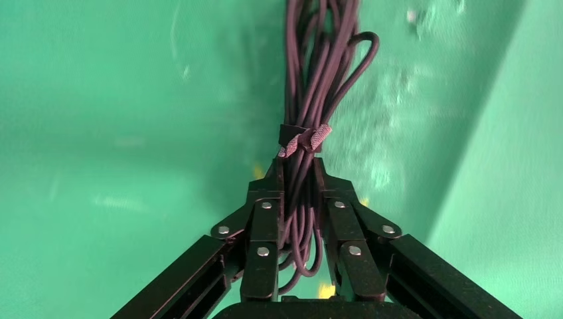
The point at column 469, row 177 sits 0.173 m from the camera.
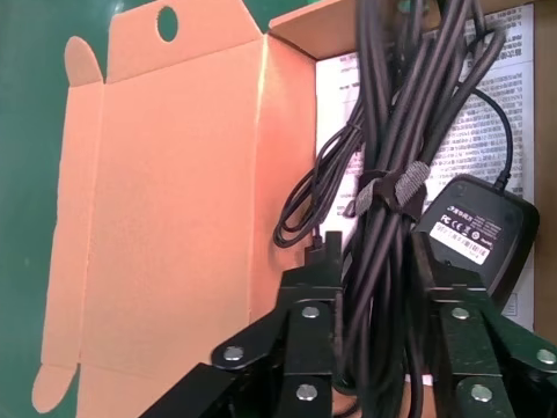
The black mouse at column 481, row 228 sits 0.207 m from the camera.
